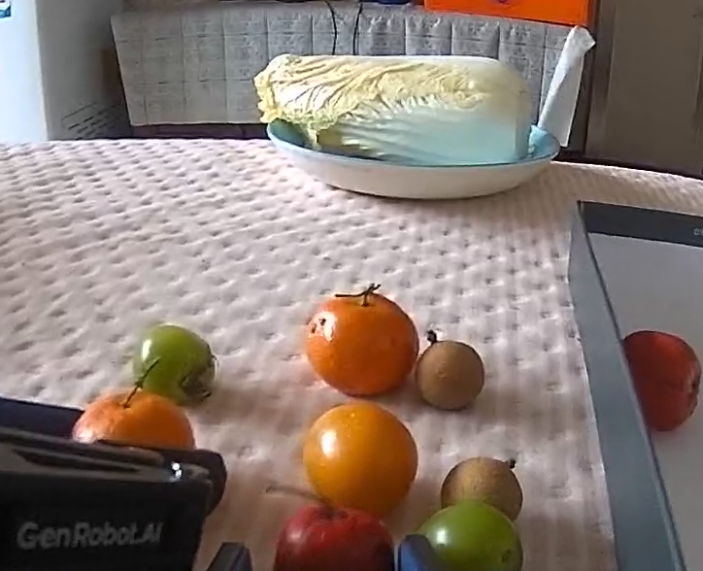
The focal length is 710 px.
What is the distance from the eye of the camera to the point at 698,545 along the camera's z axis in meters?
0.179

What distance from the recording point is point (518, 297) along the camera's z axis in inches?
13.04

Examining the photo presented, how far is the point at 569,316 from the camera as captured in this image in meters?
0.316

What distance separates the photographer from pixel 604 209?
332 millimetres

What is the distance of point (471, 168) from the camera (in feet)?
1.379

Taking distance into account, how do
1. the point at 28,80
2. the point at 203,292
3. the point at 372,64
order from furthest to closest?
the point at 28,80 > the point at 372,64 > the point at 203,292

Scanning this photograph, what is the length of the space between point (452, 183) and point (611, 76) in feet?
5.982

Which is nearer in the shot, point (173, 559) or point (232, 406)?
point (173, 559)

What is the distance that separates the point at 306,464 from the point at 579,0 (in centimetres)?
166.7

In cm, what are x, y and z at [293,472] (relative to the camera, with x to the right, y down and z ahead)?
(-1.7, 5.7, 21.4)

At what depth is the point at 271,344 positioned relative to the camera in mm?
286

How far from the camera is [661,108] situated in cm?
202.0

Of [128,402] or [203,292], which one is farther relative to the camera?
[203,292]

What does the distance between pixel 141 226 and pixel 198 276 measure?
0.082 meters

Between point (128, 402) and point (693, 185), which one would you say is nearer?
point (128, 402)

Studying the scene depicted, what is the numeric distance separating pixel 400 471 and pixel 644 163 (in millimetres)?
2159

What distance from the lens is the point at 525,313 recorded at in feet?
1.041

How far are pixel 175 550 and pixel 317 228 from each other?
30.2cm

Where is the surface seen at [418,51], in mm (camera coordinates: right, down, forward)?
(164, -575, 1704)

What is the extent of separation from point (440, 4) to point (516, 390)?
161.7 cm

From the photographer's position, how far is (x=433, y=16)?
1656 mm

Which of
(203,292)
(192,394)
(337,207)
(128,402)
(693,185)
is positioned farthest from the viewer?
(693,185)

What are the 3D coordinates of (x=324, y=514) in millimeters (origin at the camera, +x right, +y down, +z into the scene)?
(-5, 46, 140)
